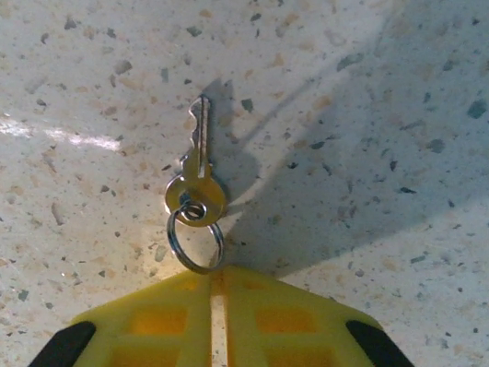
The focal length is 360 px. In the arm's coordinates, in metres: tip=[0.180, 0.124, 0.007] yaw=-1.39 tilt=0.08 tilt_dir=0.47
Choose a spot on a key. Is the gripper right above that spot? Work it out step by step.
Key: pixel (201, 146)
Spot straight below the gripper: (218, 282)
Error right in the image: about -0.003 m
Error up in the image: about 0.038 m
Image right, in the arm's axes = (cos(yaw), sin(yaw)) = (cos(-1.39), sin(-1.39)) = (0.180, -0.984)
Image up, in the arm's axes = (-sin(yaw), cos(yaw)) = (0.984, 0.180)
Move = error right * image right + error up * image up = -0.003 * (0.180, -0.984) + 0.038 * (0.984, 0.180) = (0.037, 0.010) m
Target = tip + move = (0.180, 0.124) + (0.037, 0.010) = (0.217, 0.134) m
Length of the move = sqrt(0.037^2 + 0.010^2) = 0.038 m
Lined up (within 0.02 m)? 0.038 >= 0.02, so no
